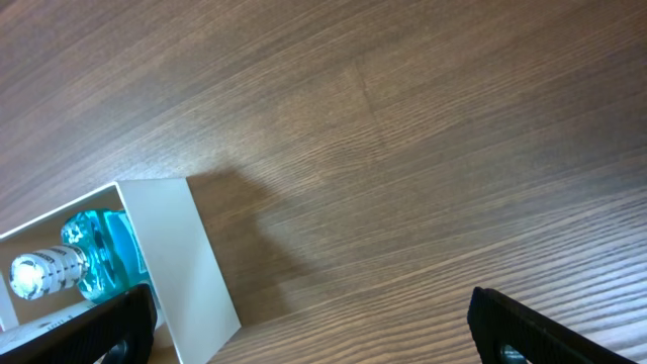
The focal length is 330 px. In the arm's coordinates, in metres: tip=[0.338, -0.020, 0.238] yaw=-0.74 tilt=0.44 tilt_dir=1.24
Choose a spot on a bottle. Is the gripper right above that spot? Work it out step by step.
Bottle: at (95, 262)
Where the gripper would land: (366, 208)
Offset right in the picture: about -0.201 m
Offset up in the picture: about -0.033 m
Picture right, in the arm's axes = (cos(yaw), sin(yaw)) = (cos(-0.74), sin(-0.74)) = (0.738, -0.674)
Picture up, in the arm's axes = (-sin(yaw), cos(yaw)) = (0.674, 0.738)
Move = offset right * picture right + offset up * picture up = -0.201 * (0.738, -0.674) + (-0.033) * (0.674, 0.738) = (-0.171, 0.111) m
Target = tip + move = (0.338, -0.020) + (-0.171, 0.111) = (0.167, 0.091) m
Distance to move = sqrt((-0.171)^2 + 0.111^2) = 0.204 m
Lined up (within 0.02 m)? 0.204 >= 0.02, so no
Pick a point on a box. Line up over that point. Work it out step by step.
Box: at (198, 323)
Where the gripper would land: (366, 208)
Offset right in the picture: about -0.154 m
Offset up in the picture: about -0.107 m
Picture right, in the arm's axes = (cos(yaw), sin(yaw)) = (cos(-0.74), sin(-0.74)) = (0.738, -0.674)
Picture up, in the arm's axes = (-sin(yaw), cos(yaw)) = (0.674, 0.738)
Move = offset right * picture right + offset up * picture up = -0.154 * (0.738, -0.674) + (-0.107) * (0.674, 0.738) = (-0.186, 0.025) m
Target = tip + move = (0.338, -0.020) + (-0.186, 0.025) = (0.152, 0.005) m
Distance to move = sqrt((-0.186)^2 + 0.025^2) = 0.188 m
Already lined up (within 0.02 m)? 0.188 >= 0.02, so no
